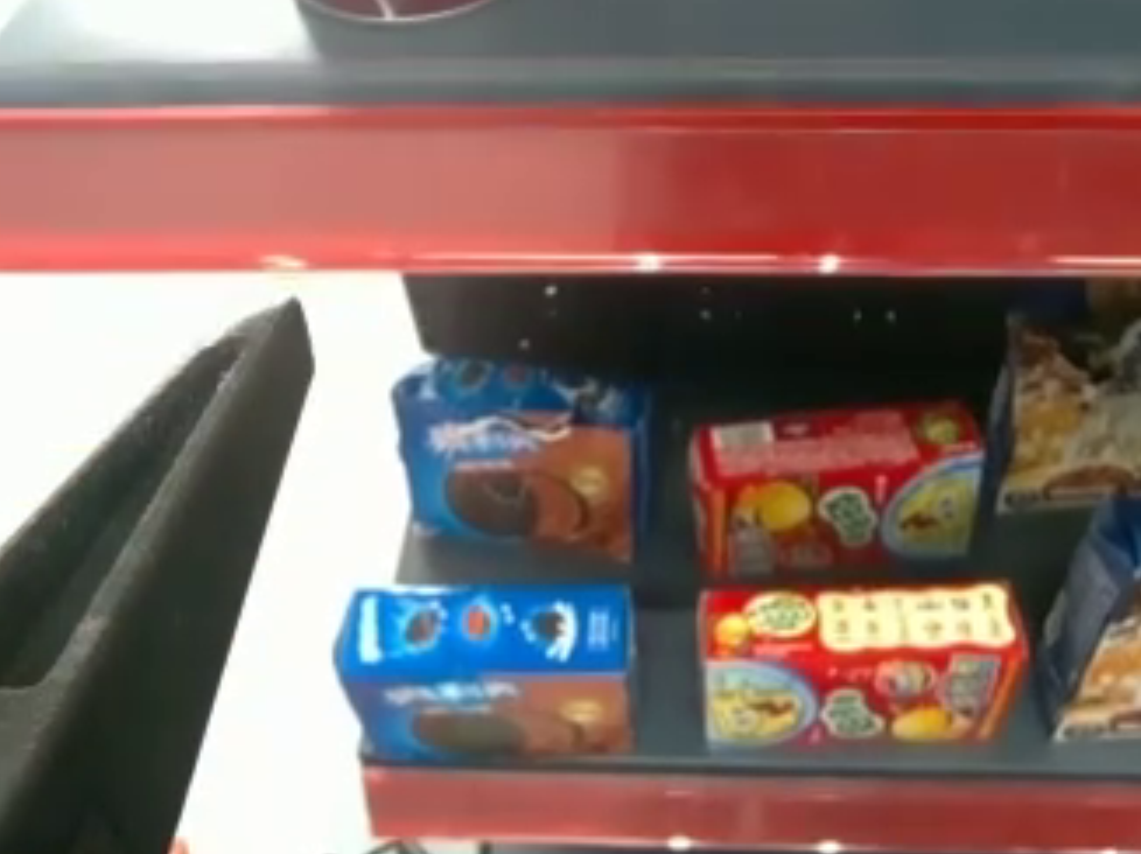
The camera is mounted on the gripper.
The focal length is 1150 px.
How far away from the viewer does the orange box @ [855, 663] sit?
approx. 54.2 centimeters

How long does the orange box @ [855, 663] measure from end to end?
approx. 15.3 centimeters

